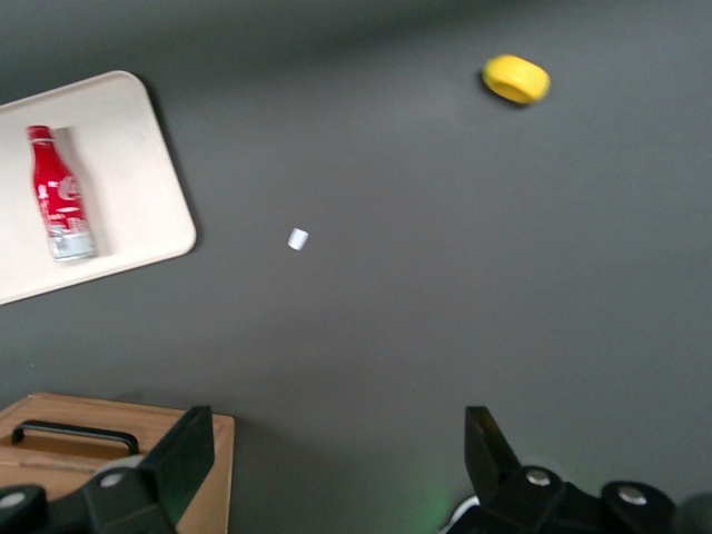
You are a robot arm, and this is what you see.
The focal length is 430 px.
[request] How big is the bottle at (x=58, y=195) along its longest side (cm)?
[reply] 19.0
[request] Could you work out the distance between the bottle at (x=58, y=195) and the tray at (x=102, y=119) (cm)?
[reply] 12.3
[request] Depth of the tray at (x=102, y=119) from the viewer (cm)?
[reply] 60.3
